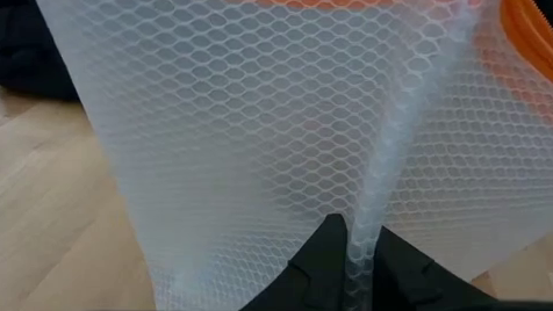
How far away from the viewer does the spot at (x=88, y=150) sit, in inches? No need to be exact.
Depth: 12 in.
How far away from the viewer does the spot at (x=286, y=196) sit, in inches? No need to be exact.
Depth: 5 in.
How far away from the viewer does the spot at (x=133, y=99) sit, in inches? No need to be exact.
Depth: 5 in.
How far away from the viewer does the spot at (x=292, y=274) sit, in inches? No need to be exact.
Depth: 3 in.
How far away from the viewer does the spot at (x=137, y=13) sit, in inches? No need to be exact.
Depth: 4 in.
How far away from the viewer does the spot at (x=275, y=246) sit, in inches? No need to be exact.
Depth: 5 in.
